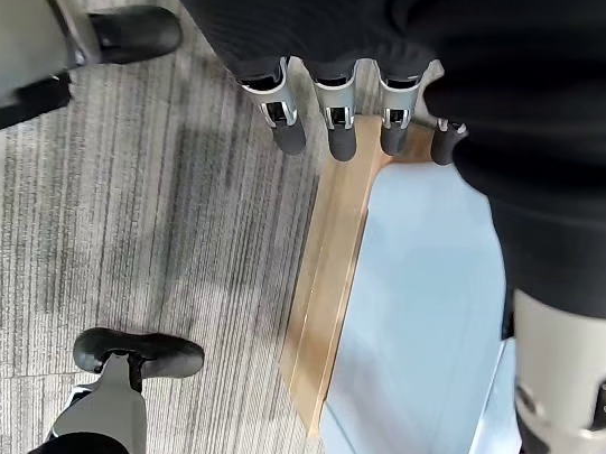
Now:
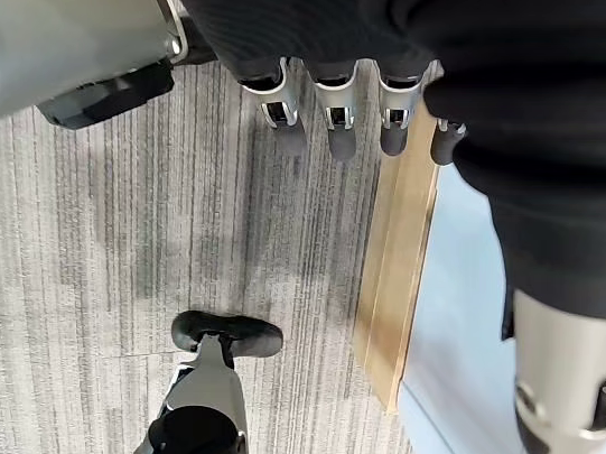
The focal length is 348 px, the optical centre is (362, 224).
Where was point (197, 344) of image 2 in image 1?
[102, 365]
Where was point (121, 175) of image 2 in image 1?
[24, 176]
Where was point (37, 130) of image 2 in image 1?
out of view
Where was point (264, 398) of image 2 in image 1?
[180, 422]
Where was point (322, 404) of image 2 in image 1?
[244, 427]
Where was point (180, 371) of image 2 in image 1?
[76, 395]
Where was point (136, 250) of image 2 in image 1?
[36, 259]
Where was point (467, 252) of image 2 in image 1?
[389, 273]
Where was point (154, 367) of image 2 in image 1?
[51, 389]
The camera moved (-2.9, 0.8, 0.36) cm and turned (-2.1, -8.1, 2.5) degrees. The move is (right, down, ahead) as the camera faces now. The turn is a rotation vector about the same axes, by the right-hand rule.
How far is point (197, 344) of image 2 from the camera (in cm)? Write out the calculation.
Match in image 1: (102, 365)
Lens distortion: small
Without the rotation = (102, 365) rotated by (2.1, 8.1, -2.5) degrees = (180, 348)
Disparity in x = 180 - 197 = -17 px
Pixels from centre = 180 - 362 = -182 px
Depth = (focal length * move right - pixels from centre * move ahead) / disparity = (348 * (-2.9) - (-182) * 0.36) / (-17) = (-1009.2 - (-65.52)) / (-17) = -943.68 / (-17) = 55.5 cm
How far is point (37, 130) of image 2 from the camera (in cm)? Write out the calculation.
Match in image 1: out of view, so can't triangulate
Depth: about 48.9 cm
